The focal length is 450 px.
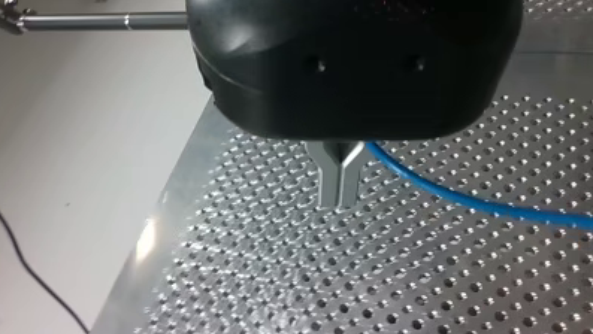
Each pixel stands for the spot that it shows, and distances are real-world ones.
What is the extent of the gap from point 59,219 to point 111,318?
1168 millimetres

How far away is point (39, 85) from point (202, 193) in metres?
1.746

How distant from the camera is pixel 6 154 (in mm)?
1698

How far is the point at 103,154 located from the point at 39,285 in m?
0.467

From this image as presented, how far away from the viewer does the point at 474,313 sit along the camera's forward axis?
355mm

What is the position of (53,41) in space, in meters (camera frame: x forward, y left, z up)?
(2.088, 1.098, 0.569)

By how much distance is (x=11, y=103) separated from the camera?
1880 millimetres

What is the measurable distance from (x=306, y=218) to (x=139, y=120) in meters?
1.327

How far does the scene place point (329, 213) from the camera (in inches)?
17.15

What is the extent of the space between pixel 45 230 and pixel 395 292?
1.374 meters

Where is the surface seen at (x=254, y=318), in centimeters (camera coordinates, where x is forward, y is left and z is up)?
(39.4, 3.7, -13.3)

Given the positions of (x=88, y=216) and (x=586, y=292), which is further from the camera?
(x=88, y=216)

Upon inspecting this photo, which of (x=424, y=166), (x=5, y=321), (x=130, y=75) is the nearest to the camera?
(x=424, y=166)

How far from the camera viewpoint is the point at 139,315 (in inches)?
16.69

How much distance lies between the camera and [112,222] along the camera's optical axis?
1381mm

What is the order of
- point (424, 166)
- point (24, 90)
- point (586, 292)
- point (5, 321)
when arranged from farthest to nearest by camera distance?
1. point (24, 90)
2. point (5, 321)
3. point (424, 166)
4. point (586, 292)

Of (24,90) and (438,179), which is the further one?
(24,90)

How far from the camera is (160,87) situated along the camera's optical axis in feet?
5.607

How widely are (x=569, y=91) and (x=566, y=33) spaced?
8.6 cm

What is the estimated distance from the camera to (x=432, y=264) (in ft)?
1.253

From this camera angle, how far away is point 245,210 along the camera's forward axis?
46.4 cm

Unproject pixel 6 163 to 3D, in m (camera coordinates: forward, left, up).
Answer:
(1.668, 1.052, 0.013)

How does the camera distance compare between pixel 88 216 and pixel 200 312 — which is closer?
pixel 200 312
